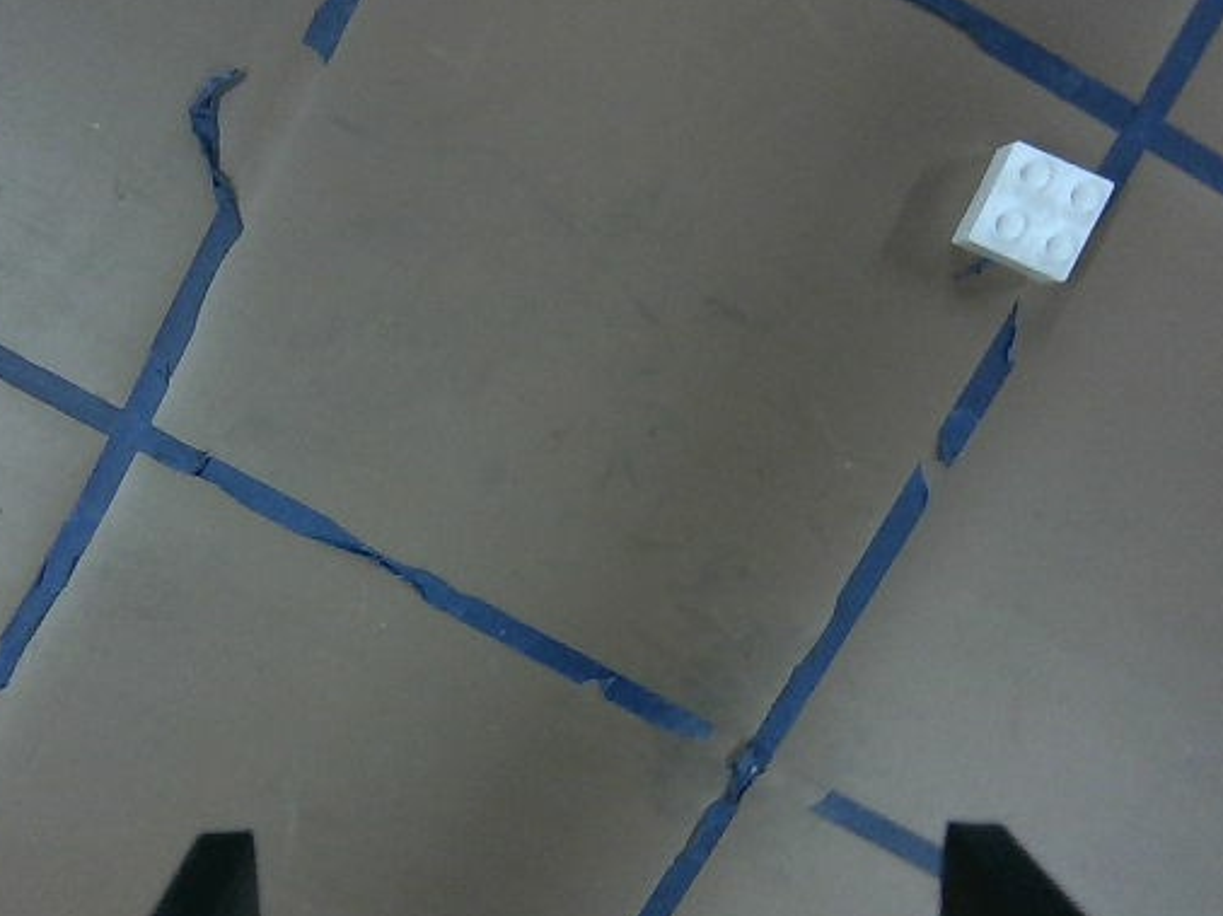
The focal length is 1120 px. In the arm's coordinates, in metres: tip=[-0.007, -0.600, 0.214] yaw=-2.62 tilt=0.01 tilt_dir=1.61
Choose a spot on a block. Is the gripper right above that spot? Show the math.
Block: pixel (1033, 209)
Spot straight below the gripper: (553, 557)
Gap right in the image ≈ 0.143 m
Gap up in the image ≈ 0.108 m
Image right, in the arm's axes = (cos(yaw), sin(yaw)) = (cos(-2.62), sin(-2.62)) = (-0.867, -0.498)
Image up, in the arm's axes = (-sin(yaw), cos(yaw)) = (0.498, -0.867)
Move = gap right * image right + gap up * image up = 0.143 * (-0.867, -0.498) + 0.108 * (0.498, -0.867) = (-0.070, -0.165) m
Target = tip + move = (-0.007, -0.600) + (-0.070, -0.165) = (-0.077, -0.765) m
Distance to move = sqrt((-0.070)^2 + (-0.165)^2) = 0.179 m
Lined up (within 0.02 m)? 0.179 >= 0.02, so no
